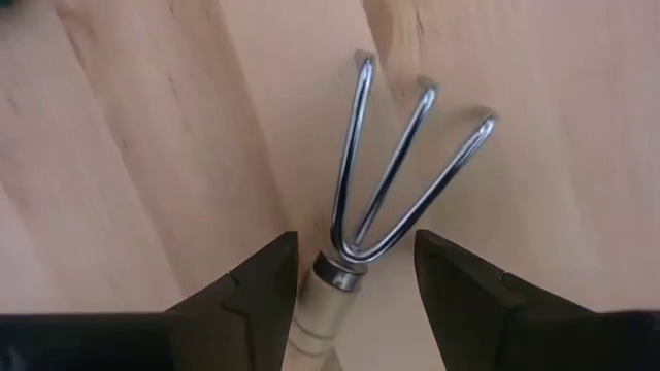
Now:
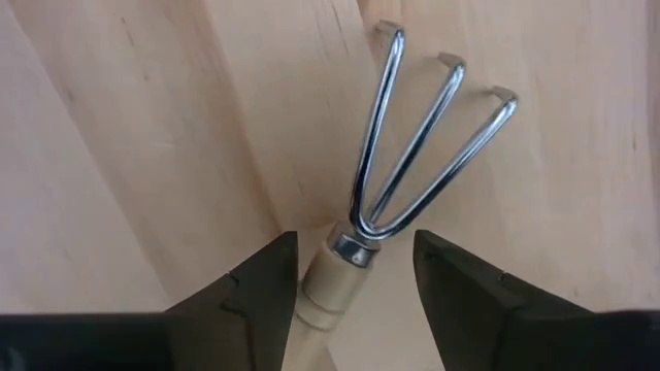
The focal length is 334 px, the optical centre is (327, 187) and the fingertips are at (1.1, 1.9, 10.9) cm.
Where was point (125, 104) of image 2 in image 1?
[169, 151]
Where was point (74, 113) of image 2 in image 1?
[127, 159]
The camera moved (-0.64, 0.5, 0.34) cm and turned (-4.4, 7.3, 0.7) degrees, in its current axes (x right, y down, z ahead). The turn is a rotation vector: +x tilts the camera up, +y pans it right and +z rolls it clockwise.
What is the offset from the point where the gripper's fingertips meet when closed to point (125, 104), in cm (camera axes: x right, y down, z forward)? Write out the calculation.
Same point in image 1: (169, 151)
Lens distortion: small
Corrected for the turn = (169, 151) rotated by (4.4, -7.3, -0.7) degrees = (110, 123)
Parallax in y = 123 - 104 = 19 px
Pixels from centre = 123 - 187 = -64 px
Depth = (focal length × move down - pixels from centre × move ahead) / parallax = (334 × 0.5 - (-64) × 0.34) / 19 = (167 - (-21.76)) / 19 = 188.76 / 19 = 9.9 cm
Right of the camera = (x - centre x) × depth / focal length = (125 - 327) × 9.9 / 334 = -6.0 cm
Down from the camera = (y - centre y) × depth / focal length = (104 - 187) × 9.9 / 334 = -2.5 cm
Offset = (right, down, depth) - fingertips = (-6.0, -2.5, 9.9) - (1.1, 1.9, 10.9) = (-7.1, -4.4, -1.0) cm
Is that point where the fingertips would close? no
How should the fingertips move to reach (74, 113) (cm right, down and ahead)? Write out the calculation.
Same point in image 1: (127, 159)
Lens distortion: small
Corrected for the turn = (127, 159) rotated by (4.4, -7.3, -0.7) degrees = (61, 132)
Parallax in y = 132 - 113 = 19 px
Pixels from centre = 132 - 187 = -55 px
Depth = (focal length × move down - pixels from centre × move ahead) / parallax = (334 × 0.5 - (-55) × 0.34) / 19 = (167 - (-18.7)) / 19 = 185.7 / 19 = 9.8 cm
Right of the camera = (x - centre x) × depth / focal length = (74 - 327) × 9.8 / 334 = -7.4 cm
Down from the camera = (y - centre y) × depth / focal length = (113 - 187) × 9.8 / 334 = -2.2 cm
Offset = (right, down, depth) - fingertips = (-7.4, -2.2, 9.8) - (1.1, 1.9, 10.9) = (-8.5, -4.1, -1.1) cm
Is that point where the fingertips would close? no
